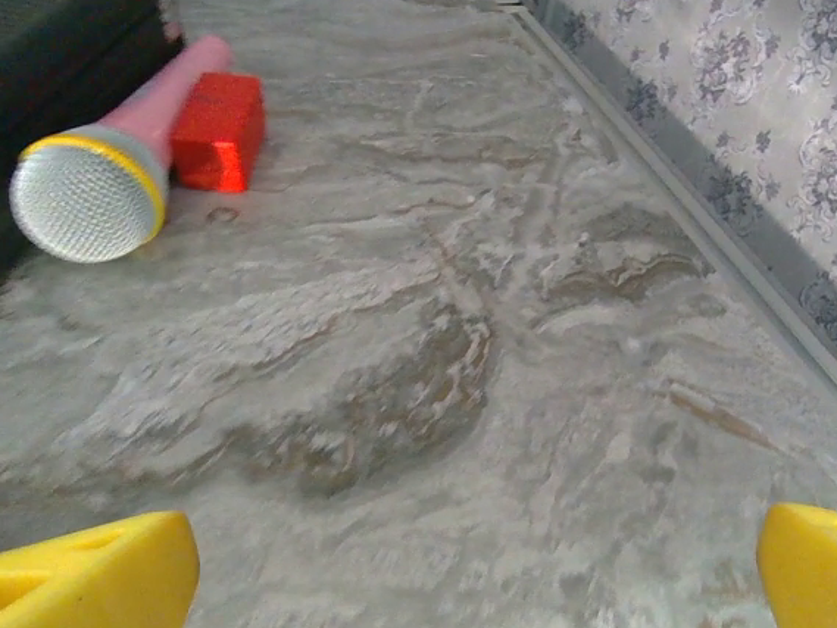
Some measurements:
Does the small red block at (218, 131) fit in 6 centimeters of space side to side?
yep
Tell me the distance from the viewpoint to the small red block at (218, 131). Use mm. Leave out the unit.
267
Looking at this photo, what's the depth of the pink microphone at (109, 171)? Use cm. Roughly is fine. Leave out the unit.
22
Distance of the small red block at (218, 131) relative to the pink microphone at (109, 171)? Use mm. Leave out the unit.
59
